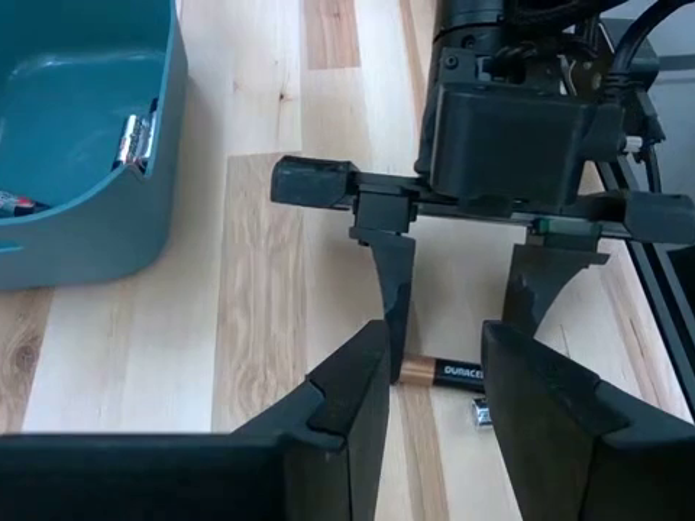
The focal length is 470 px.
Need the left-right offset of the teal bin located at (45,67) wrt the fingertips. No need to be exact. Answer in a sentence.
=> The TCP must translate sideways to align with the teal bin located at (45,67), by 25 cm to the left.
Distance from the jaw tips to the teal bin located at (45,67) along the approach axis? No need to be exact. Answer in a sentence.
=> The remaining forward travel before the fingers are even with the teal bin located at (45,67) is 25 cm.
vertical offset, wrist-cam image, gripper line to the teal bin located at (45,67)
No need to be exact. Answer in a sentence.
=> Aligning the fingers with the teal bin located at (45,67), as seen in the wrist camera, takes a vertical move of 7 cm up.
